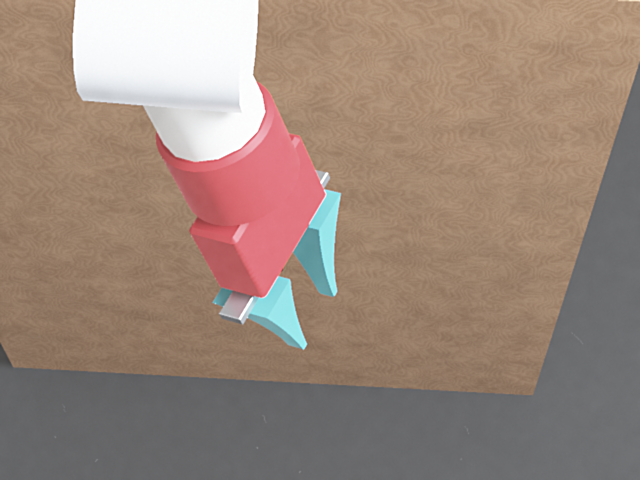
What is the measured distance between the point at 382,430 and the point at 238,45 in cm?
124.7

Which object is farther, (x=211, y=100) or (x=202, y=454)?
(x=202, y=454)

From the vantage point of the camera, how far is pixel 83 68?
2.949ft

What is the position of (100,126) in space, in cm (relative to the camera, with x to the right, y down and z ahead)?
(-18.6, -9.6, 150.8)

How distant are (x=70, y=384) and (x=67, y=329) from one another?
146 mm

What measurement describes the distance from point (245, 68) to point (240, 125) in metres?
0.042

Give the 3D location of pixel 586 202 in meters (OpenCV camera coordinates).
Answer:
(0.238, -0.033, 1.591)

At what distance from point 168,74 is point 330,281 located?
261 millimetres

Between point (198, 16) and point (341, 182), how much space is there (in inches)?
27.67

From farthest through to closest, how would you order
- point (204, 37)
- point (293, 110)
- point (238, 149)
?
point (293, 110), point (238, 149), point (204, 37)

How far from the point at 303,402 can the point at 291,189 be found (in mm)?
1124

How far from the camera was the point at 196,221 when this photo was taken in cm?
101.1

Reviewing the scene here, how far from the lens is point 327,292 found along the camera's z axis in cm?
112.9

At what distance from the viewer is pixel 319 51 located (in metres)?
1.365

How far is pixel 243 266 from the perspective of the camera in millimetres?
1013

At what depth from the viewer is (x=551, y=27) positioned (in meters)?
1.311

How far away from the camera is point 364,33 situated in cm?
133.5

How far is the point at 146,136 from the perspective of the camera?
1.521 meters

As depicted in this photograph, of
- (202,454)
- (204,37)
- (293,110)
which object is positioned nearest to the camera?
(204,37)

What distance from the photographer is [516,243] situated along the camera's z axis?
5.532ft

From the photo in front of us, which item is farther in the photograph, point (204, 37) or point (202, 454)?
point (202, 454)

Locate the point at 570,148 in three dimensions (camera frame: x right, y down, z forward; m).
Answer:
(0.210, -0.077, 1.493)

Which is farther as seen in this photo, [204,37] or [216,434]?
[216,434]
